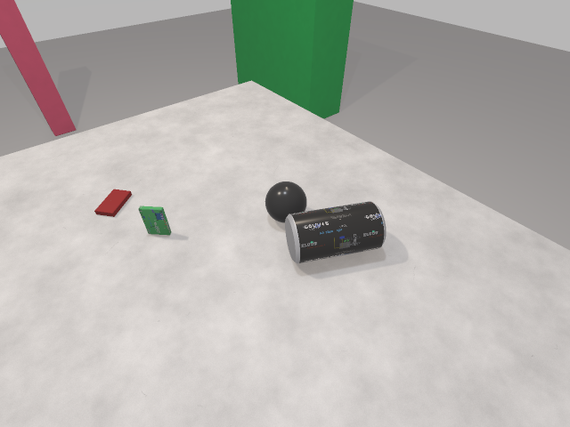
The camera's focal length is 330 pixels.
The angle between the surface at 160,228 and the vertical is 0 degrees.
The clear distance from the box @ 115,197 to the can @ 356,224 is 27 cm.
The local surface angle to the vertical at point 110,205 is 89 degrees.
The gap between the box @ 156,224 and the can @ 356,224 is 17 cm.
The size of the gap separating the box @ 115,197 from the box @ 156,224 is 7 cm.
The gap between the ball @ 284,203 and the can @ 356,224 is 1 cm.
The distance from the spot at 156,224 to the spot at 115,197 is 12 cm.
